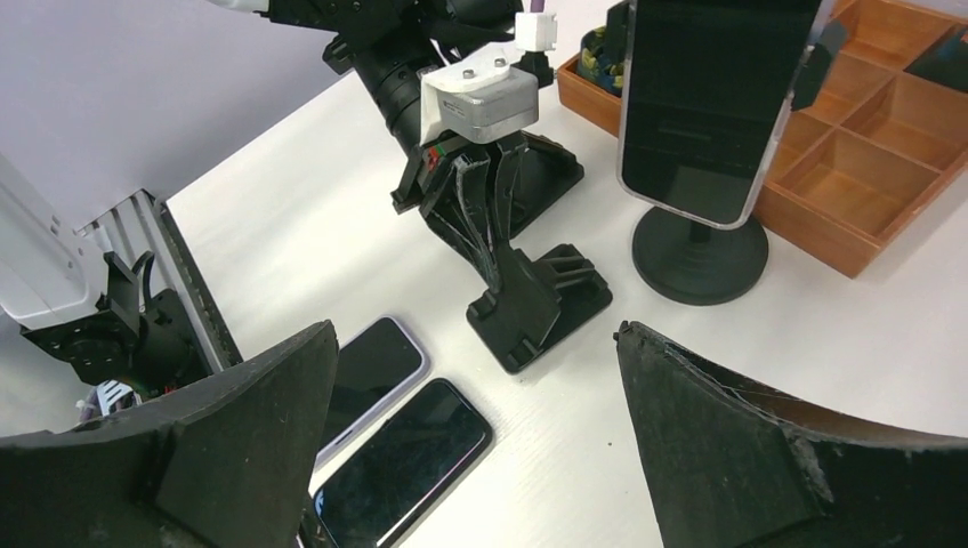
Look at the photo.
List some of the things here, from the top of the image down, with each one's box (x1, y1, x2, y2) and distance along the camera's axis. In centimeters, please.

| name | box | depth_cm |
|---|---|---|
| black smartphone | [620, 0, 833, 229] | 21.8 |
| wooden compartment tray | [558, 0, 968, 277] | 43.6 |
| black phone stand | [632, 208, 768, 306] | 42.2 |
| black smartphone | [316, 316, 430, 465] | 44.7 |
| black smartphone | [314, 379, 493, 548] | 39.4 |

